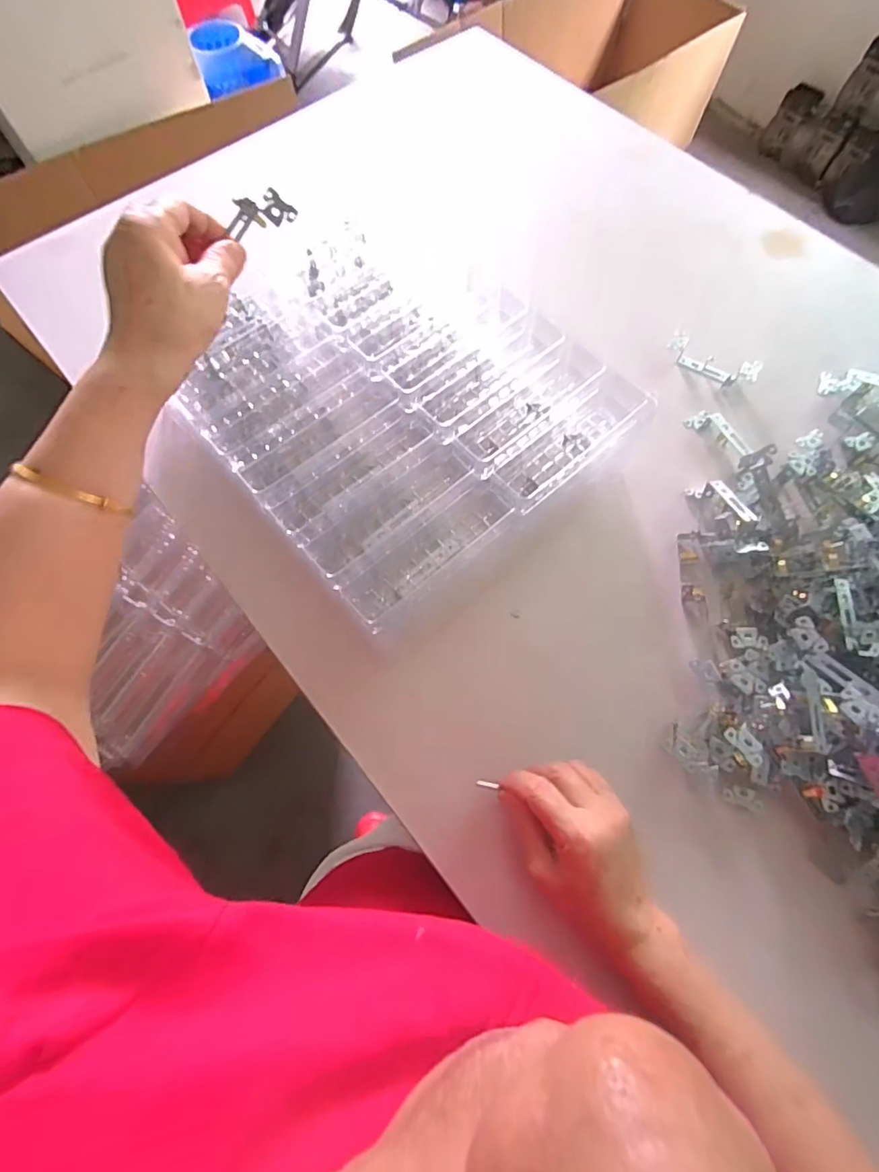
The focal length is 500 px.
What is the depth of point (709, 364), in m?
0.57
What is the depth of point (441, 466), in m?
0.46
